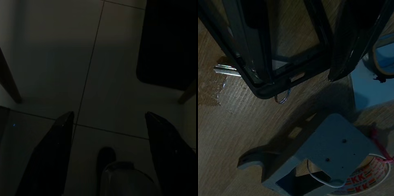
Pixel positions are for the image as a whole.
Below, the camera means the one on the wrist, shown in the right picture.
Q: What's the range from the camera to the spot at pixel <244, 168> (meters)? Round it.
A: 0.16 meters
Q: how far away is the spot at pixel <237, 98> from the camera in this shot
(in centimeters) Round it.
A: 13 centimeters
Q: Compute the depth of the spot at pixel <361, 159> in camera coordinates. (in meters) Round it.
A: 0.13 meters
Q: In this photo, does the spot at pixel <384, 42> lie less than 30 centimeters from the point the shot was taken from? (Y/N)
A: Y
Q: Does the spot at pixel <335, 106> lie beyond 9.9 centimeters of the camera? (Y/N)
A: Y
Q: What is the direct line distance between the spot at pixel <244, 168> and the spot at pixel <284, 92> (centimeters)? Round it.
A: 9 centimeters
